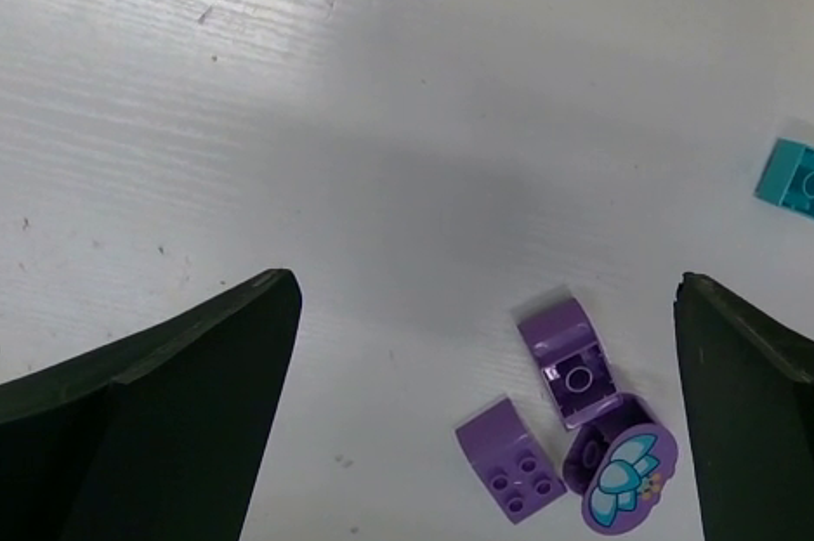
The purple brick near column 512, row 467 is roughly 3.2 cm across.
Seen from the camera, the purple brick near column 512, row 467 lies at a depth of 32.7 cm.
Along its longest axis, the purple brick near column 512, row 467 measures 5.8 cm.
